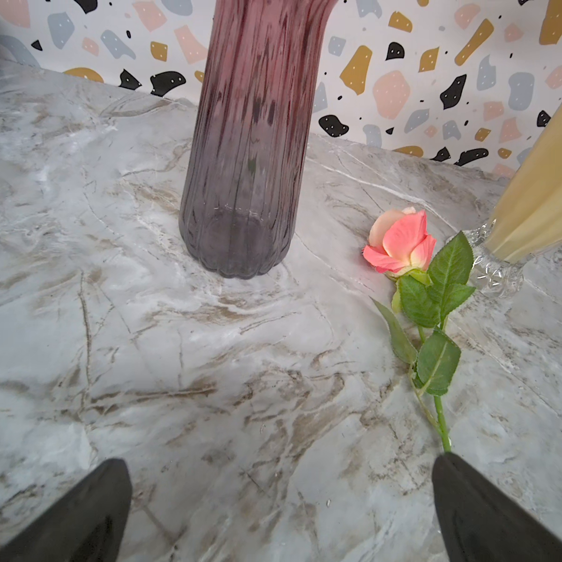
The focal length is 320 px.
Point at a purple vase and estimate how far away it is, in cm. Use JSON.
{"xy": [255, 108], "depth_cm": 19.1}
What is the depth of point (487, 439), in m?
0.248
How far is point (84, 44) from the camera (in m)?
0.402
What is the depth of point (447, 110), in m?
0.483
